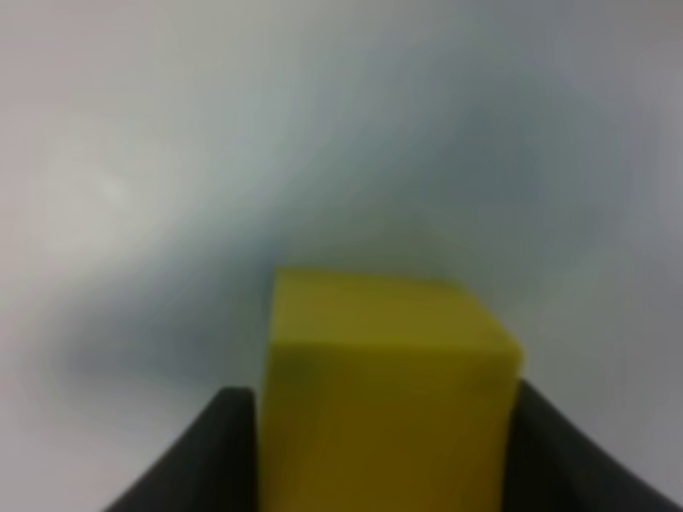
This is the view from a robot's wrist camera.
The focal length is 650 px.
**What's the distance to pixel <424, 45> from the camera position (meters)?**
Approx. 0.127 meters.

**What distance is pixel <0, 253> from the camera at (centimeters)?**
Approx. 12.5 centimeters.

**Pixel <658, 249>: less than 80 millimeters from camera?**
No.

